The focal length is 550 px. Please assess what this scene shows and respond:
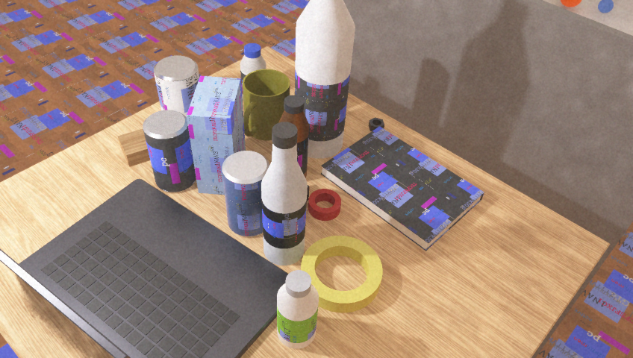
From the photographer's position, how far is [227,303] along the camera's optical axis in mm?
728

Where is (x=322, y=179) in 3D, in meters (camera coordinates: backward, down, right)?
(-0.916, 0.001, 0.011)

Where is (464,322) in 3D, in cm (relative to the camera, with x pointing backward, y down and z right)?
(-73.9, 19.4, 20.0)

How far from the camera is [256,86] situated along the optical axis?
38.63 inches

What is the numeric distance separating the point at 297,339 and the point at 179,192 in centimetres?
33.1

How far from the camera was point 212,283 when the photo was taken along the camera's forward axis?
0.750m

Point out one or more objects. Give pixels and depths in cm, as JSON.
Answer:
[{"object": "can", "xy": [176, 82], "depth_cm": 91.4}, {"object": "nut", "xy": [375, 124], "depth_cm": 101.9}]

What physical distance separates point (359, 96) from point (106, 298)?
0.872 metres

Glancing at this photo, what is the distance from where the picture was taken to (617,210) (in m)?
1.065

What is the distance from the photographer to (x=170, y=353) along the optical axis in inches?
26.55

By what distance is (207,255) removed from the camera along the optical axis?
782mm

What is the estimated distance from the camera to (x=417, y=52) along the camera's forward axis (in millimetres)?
1207

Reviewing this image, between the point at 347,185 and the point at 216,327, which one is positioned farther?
the point at 347,185

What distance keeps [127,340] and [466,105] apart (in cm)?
83.7

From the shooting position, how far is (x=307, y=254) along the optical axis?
2.545 ft

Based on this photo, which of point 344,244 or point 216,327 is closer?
point 216,327

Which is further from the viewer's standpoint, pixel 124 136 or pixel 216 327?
pixel 124 136

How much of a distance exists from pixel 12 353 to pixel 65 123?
37.82 inches
